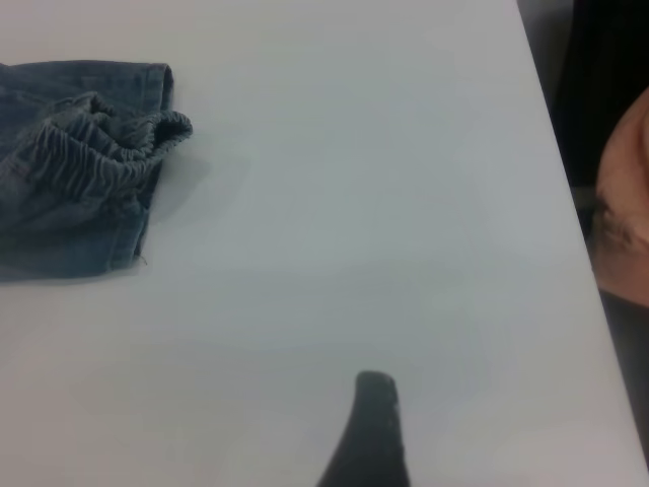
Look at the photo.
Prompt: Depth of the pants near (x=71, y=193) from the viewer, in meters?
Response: 0.436 m

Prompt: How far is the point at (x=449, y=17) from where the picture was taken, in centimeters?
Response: 61.2 cm

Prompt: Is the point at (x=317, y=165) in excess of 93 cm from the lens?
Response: nope

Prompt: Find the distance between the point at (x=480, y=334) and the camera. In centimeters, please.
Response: 42.9 cm

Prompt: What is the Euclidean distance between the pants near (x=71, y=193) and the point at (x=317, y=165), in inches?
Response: 7.6 in

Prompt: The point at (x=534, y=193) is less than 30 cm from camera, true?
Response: nope

